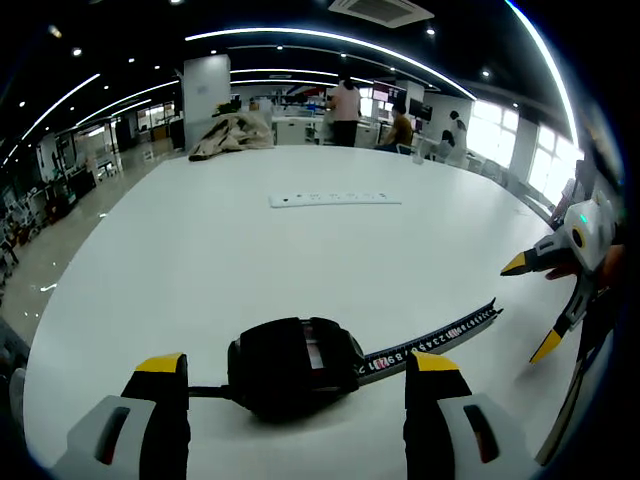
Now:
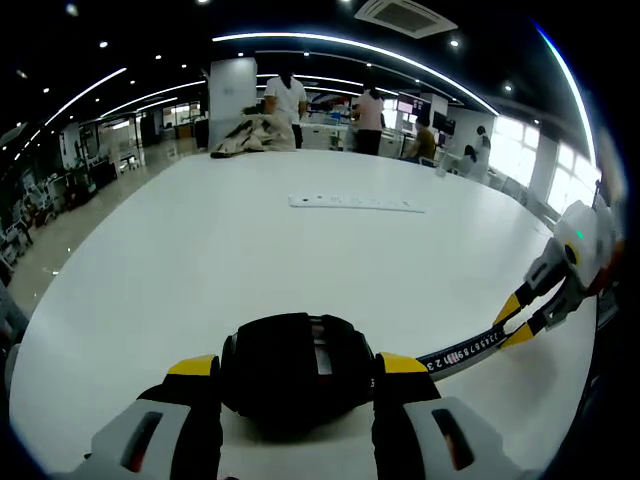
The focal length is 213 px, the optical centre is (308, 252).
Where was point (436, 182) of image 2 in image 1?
[414, 171]
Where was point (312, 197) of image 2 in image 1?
[292, 196]
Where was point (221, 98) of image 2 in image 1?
[195, 97]
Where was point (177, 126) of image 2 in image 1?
[152, 128]
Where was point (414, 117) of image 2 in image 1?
[390, 105]
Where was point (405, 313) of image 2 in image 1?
[387, 305]
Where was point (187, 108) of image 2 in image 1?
[161, 109]
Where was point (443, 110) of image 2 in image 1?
[419, 97]
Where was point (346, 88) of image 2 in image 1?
[321, 79]
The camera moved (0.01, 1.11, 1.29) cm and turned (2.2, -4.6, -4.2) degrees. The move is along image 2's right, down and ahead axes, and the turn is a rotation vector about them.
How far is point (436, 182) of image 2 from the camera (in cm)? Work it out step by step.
Match in image 1: (414, 171)
Lens distortion: too large to triangulate
Depth by eye ≈ 69.0 cm
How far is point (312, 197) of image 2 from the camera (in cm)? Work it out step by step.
Match in image 1: (292, 196)
Lens distortion: small
With the camera's turn undone = (292, 196) rotated by (-2.2, 4.6, 4.2) degrees = (313, 204)
Disparity in y = 204 - 197 = 7 px, too small to triangulate
Depth by eye ≈ 41.5 cm
